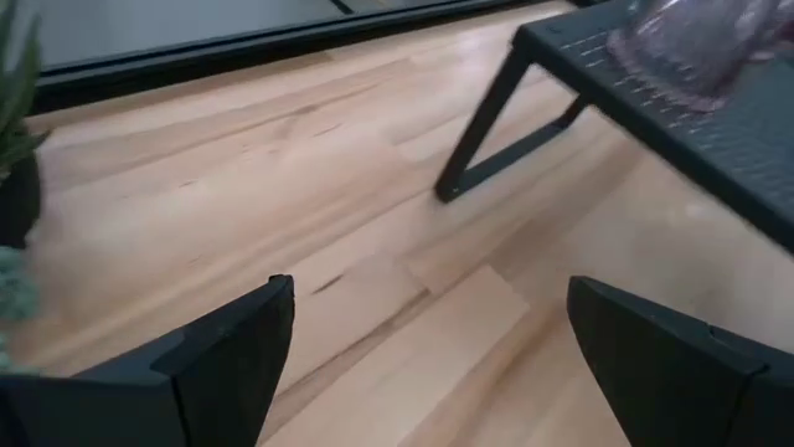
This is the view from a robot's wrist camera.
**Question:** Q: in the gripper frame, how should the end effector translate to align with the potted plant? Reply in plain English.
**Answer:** Just 17.7 cm to the left and 1.3 cm up.

